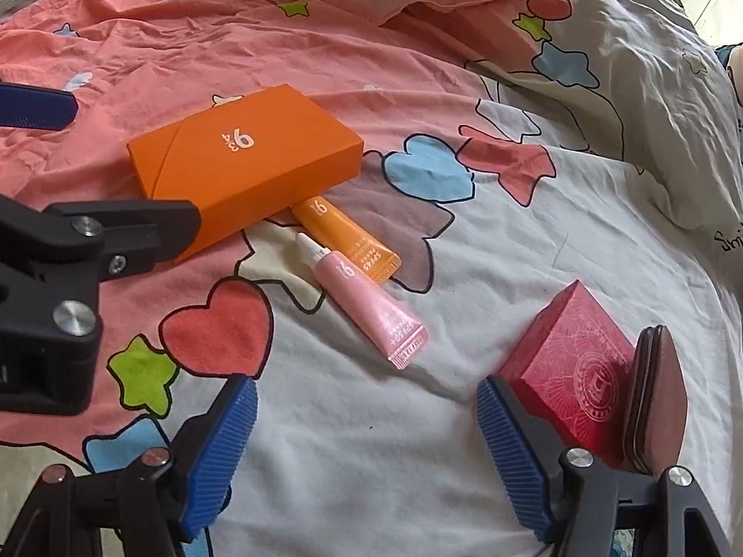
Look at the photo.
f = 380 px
1. Sanity check: how long is the pink tube located at [377, 313] really in centimetres?
7.4 cm.
2. will need to grip the pink tube located at [377, 313], how wide is it
Answer in centimetres.
1.8 cm.
3. How far apart are the small orange tube located at [322, 219] and the pink tube located at [377, 313] in real space, point to point in centimetres?
5.3 cm.
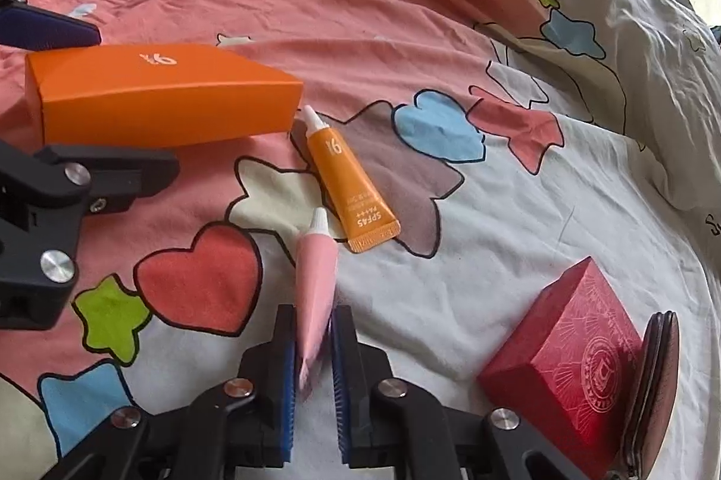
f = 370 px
4. How far apart are the small orange tube located at [370, 222] and the orange box located at [149, 96] in real space, point to point in centimetres?
9.9 cm.
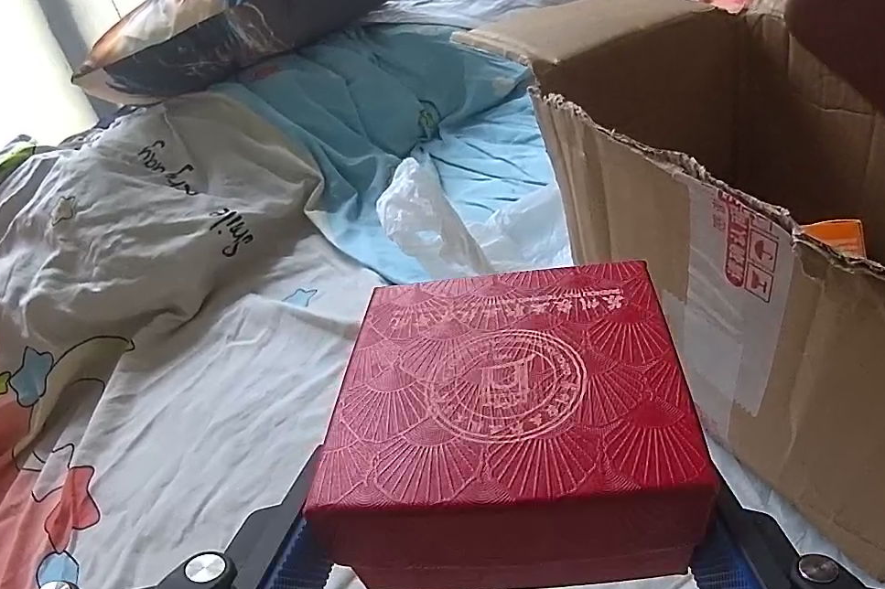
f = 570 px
5. How far apart are the dark patterned pillow located at [239, 9] and the red box located at [513, 430] in real space, point to point in centimetres?
58.7 cm.
